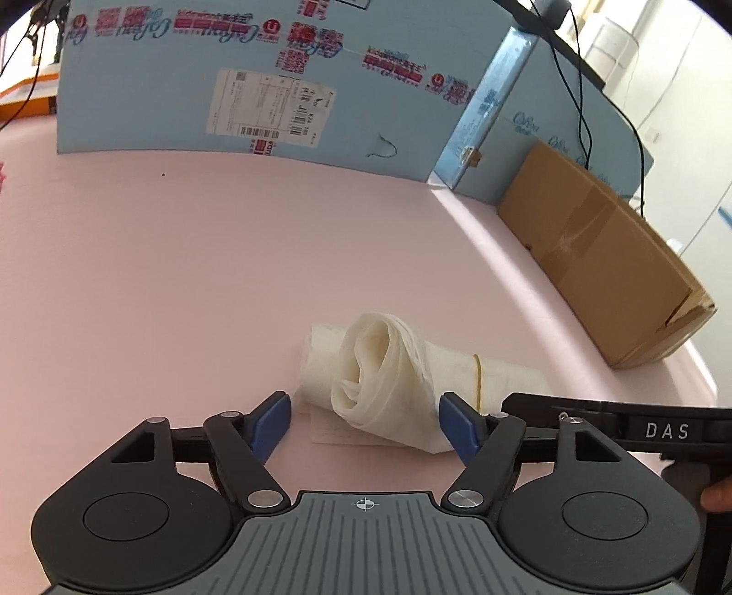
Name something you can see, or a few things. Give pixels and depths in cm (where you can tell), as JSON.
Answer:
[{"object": "yellow rubber band", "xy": [479, 380]}, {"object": "white shopping bag", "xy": [389, 380], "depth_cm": 13.1}]

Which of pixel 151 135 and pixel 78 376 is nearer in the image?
pixel 78 376

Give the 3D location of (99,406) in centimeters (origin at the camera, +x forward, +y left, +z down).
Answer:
(12.1, 12.6, 4.2)

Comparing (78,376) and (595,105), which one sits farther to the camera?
(595,105)

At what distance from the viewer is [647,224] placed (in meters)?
0.47

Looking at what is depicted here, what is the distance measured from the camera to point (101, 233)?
0.18 metres

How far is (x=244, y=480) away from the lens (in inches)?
2.59

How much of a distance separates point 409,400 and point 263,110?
0.32 m

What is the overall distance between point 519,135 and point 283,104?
13.01 inches

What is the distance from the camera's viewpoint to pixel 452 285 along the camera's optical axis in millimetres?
300

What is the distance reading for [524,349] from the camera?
0.28m

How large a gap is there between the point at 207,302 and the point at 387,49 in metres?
0.31

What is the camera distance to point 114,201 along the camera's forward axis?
21.0cm

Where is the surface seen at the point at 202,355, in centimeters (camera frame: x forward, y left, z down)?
(16.4, 8.6, 2.0)

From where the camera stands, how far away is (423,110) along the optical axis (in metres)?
0.35

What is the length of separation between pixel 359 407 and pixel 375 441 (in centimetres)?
4.4

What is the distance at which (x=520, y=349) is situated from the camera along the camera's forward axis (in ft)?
0.90

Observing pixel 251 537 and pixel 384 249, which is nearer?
pixel 251 537
